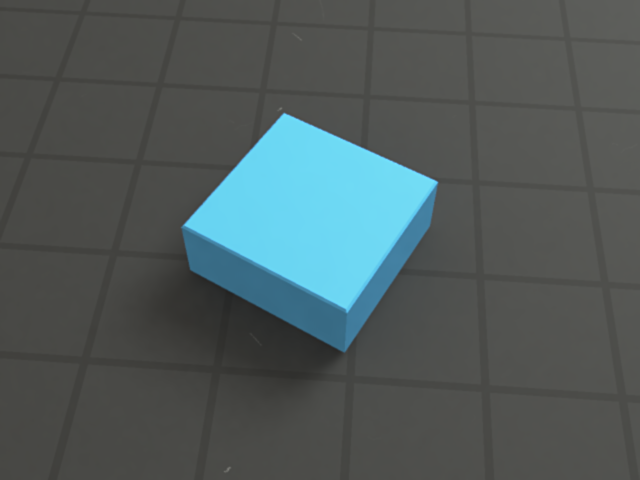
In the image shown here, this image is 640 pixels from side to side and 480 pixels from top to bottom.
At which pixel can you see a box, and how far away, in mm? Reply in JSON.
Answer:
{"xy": [310, 229], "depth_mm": 283}

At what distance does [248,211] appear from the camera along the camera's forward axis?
0.287m

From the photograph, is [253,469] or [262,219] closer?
[253,469]

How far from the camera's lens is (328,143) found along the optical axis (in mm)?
306

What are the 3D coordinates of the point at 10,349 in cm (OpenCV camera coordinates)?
(-10.5, 3.7, 28.5)

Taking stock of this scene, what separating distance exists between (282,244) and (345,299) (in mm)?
30

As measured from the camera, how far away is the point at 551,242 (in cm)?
31.3

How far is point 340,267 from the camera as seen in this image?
0.273 m

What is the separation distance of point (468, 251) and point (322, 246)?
0.063 m

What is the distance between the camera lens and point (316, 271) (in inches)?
10.72

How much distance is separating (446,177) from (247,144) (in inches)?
3.21

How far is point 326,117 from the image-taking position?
352 mm

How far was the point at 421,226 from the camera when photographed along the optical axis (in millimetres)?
304

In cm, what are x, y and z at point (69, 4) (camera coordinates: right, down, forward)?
(-11.8, -11.1, 39.5)

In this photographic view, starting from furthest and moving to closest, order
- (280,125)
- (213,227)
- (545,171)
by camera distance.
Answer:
1. (545,171)
2. (280,125)
3. (213,227)

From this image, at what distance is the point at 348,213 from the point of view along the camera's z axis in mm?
287

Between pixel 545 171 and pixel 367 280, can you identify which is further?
pixel 545 171
